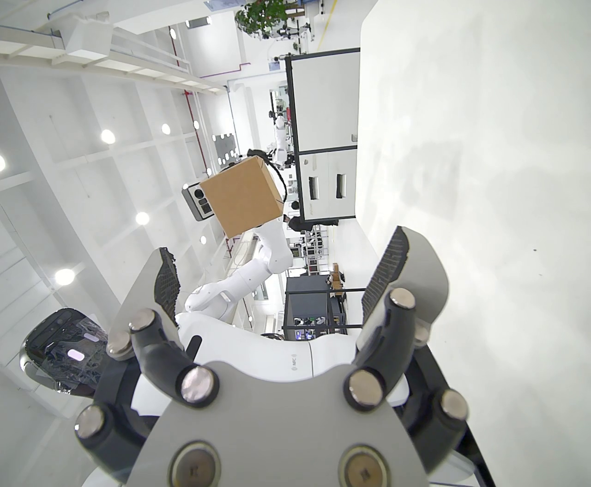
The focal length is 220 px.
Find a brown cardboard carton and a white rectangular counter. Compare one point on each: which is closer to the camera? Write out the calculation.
Brown cardboard carton: at (242, 201), depth ~ 27.8 cm
White rectangular counter: at (485, 184), depth ~ 22.5 cm
Depths: 22.5 < 27.8
Closer to the camera: white rectangular counter
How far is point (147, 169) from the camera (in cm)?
462.3
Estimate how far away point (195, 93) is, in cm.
637.6
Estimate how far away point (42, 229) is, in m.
2.743
